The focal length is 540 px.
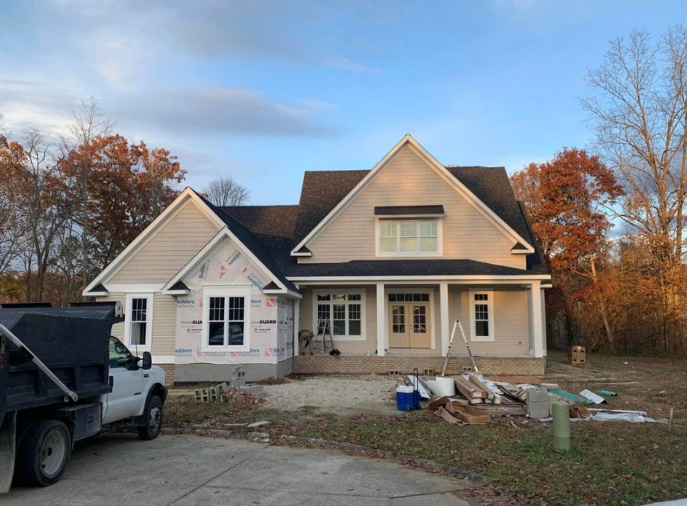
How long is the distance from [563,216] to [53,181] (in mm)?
31164

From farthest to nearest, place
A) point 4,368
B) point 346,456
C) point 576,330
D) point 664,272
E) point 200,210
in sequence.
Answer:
1. point 576,330
2. point 664,272
3. point 200,210
4. point 346,456
5. point 4,368

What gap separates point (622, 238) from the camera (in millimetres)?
33891

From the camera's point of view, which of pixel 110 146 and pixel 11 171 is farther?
pixel 110 146

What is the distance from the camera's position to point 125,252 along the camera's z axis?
18.8 m

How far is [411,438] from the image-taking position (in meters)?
9.00

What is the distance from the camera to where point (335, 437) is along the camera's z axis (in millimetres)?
9249

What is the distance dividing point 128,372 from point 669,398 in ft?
41.7

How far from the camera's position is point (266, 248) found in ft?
71.8

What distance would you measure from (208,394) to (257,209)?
1391 centimetres

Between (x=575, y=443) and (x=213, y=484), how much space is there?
17.5ft

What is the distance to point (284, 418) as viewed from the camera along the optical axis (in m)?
10.9

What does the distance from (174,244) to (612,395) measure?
1428cm

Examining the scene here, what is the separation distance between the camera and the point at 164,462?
24.9 feet

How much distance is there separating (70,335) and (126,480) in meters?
1.93

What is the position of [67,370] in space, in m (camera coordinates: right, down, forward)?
(-3.43, 1.46, 6.63)

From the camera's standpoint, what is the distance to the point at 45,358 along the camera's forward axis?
6.16m

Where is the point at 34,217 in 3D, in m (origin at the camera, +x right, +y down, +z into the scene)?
(-17.85, -2.04, 30.92)

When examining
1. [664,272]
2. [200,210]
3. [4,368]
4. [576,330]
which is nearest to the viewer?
[4,368]

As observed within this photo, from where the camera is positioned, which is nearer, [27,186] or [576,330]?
[27,186]

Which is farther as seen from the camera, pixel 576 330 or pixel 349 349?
pixel 576 330

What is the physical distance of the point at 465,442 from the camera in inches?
337

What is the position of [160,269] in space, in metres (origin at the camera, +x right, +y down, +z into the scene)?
(-6.42, 0.58, 18.85)
